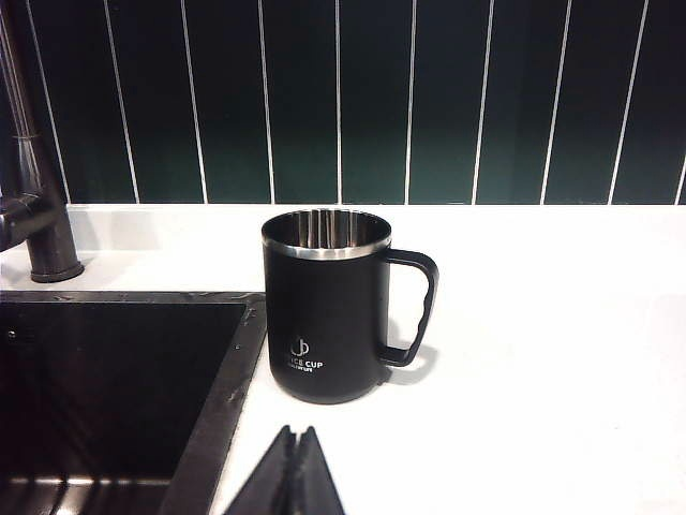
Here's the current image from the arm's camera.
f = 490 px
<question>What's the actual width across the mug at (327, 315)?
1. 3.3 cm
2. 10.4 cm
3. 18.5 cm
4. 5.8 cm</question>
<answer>2</answer>
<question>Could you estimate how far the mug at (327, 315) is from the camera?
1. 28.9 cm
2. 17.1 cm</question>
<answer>1</answer>
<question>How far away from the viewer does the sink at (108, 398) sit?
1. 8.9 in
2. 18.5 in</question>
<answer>2</answer>
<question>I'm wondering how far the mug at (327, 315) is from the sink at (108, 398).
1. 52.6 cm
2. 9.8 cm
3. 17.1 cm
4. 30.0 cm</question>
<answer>4</answer>
